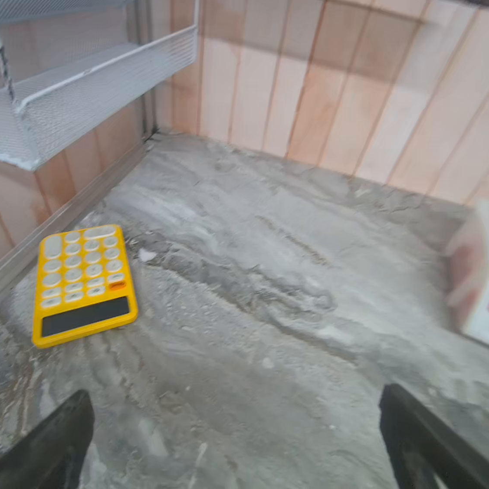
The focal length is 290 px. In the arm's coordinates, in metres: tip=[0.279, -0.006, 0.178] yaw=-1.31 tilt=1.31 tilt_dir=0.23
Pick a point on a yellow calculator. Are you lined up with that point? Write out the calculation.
Yellow calculator: at (83, 283)
Where the gripper would land if it went straight down: below the picture
Error right in the picture ~ -0.133 m
Error up in the picture ~ 0.156 m
Picture right, in the arm's axes = (cos(yaw), sin(yaw)) = (cos(-1.31), sin(-1.31)) = (0.258, -0.966)
Picture up, in the arm's axes = (-sin(yaw), cos(yaw)) = (0.966, 0.258)
Move = error right * picture right + error up * picture up = -0.133 * (0.258, -0.966) + 0.156 * (0.966, 0.258) = (0.116, 0.169) m
Target = tip + move = (0.279, -0.006) + (0.116, 0.169) = (0.395, 0.163) m
Distance to move = sqrt(0.116**2 + 0.169**2) = 0.205 m
Lined up (within 0.02 m)? 0.205 >= 0.02, so no
